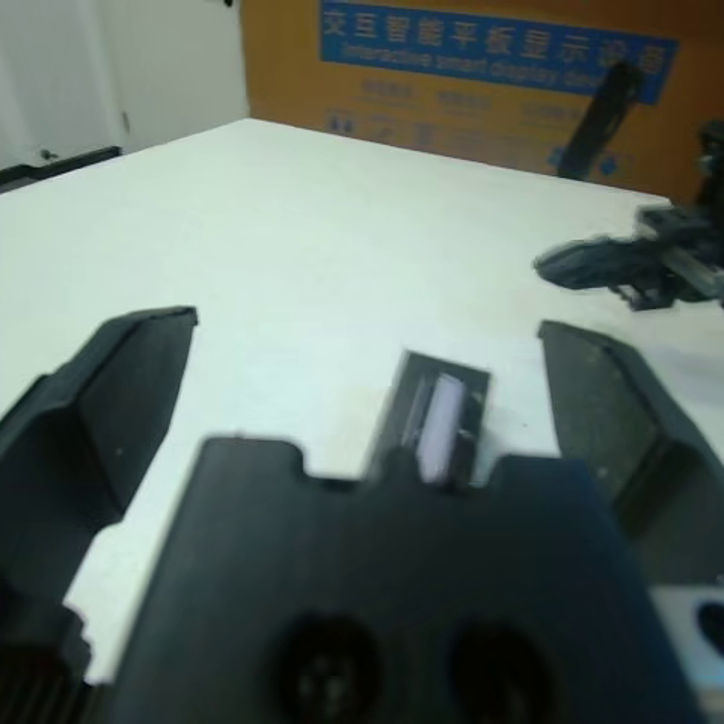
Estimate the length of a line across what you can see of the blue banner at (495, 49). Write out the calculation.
Real span: about 123.0 cm
Edge pixels: (320, 27), (669, 72)
Span in pixels = sqrt((669 - 320)^2 + (72 - 27)^2) = 352 px
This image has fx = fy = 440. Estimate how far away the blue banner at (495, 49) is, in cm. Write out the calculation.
Distance from the camera = focal length * real span / span in pixels = 440 * 123.0 / 352 = 153.8 cm
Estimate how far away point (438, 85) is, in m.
1.632
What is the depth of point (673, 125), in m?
1.616
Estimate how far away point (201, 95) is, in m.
1.818
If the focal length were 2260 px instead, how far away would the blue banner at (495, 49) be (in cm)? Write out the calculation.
Distance from the camera = focal length * real span / span in pixels = 2260 * 123.0 / 352 = 789.7 cm
